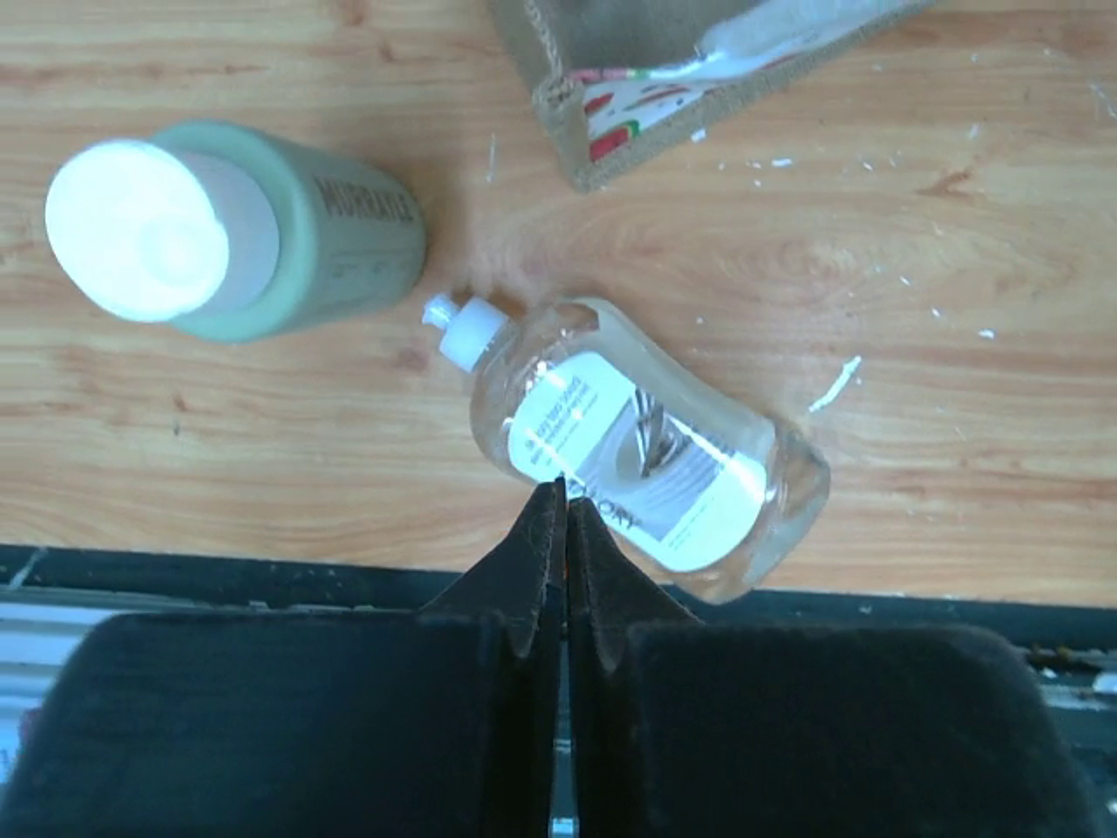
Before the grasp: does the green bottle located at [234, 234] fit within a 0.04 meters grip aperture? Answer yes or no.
no
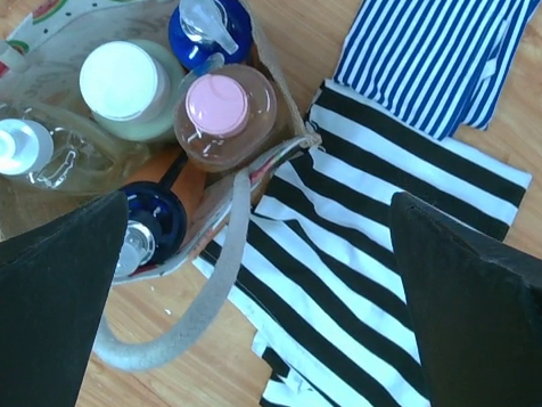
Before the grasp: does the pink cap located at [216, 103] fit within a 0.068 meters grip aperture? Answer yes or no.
yes
